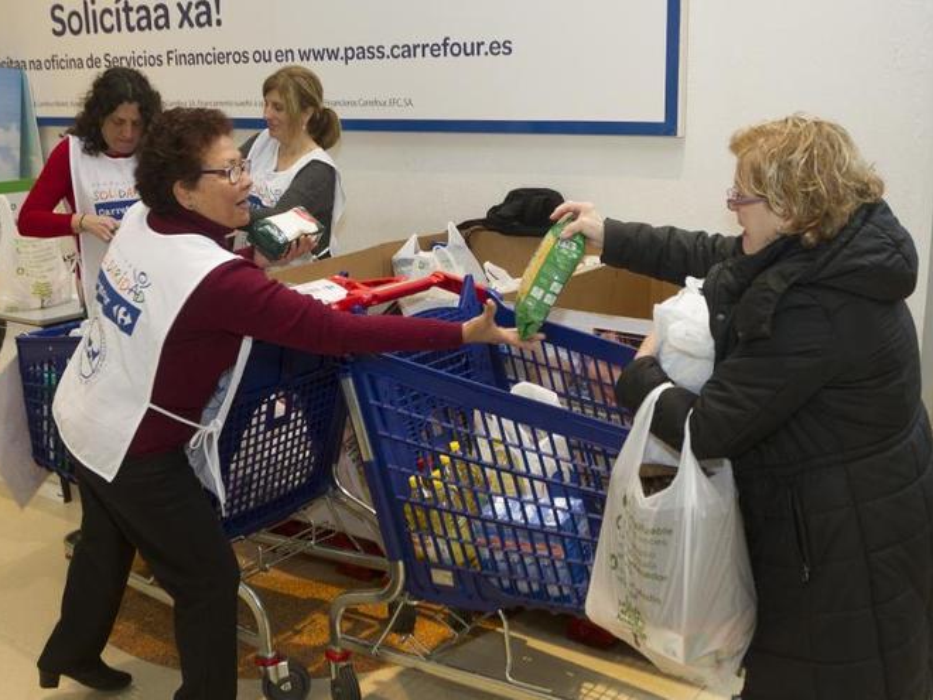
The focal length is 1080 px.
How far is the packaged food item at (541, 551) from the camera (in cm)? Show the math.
Endpoints: (472, 537), (595, 537)
Actual size ~ 24.8 cm
Apparent size = 595 - 472 = 123 px
Depth = focal length * actual size / apparent size = 1080 * 24.8 / 123 = 217.8 cm
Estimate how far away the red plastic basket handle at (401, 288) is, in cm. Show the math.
Endpoints: (335, 302), (492, 296)
Actual size ~ 35.5 cm
Apparent size = sqrt((492 - 335)**2 + (302 - 296)**2) = 157 px
Depth = focal length * actual size / apparent size = 1080 * 35.5 / 157 = 244.2 cm
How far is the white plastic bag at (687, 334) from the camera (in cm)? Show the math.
Endpoints: (680, 289), (698, 392)
Actual size ~ 18.4 cm
Apparent size = sqrt((698 - 680)**2 + (392 - 289)**2) = 105 px
Depth = focal length * actual size / apparent size = 1080 * 18.4 / 105 = 189.3 cm
